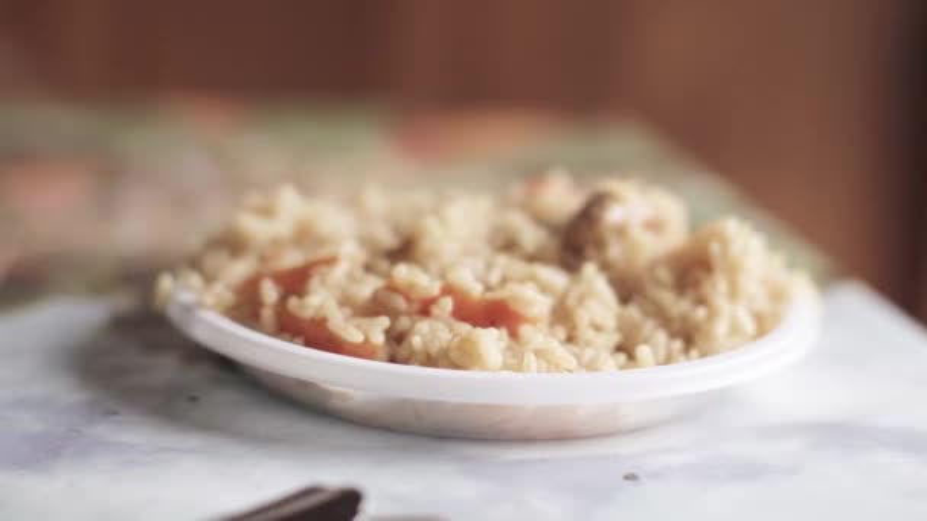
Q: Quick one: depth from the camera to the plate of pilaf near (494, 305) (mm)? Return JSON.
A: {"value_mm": 472}
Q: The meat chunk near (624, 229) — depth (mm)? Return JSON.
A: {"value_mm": 512}
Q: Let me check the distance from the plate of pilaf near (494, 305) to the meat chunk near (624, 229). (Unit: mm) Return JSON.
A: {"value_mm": 59}
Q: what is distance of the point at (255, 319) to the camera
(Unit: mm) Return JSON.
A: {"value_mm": 491}
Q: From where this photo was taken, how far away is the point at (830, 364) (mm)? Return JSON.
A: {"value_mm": 542}
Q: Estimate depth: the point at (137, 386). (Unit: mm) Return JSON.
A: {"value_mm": 502}
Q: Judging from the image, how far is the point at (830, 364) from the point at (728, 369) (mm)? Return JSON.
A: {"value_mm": 87}
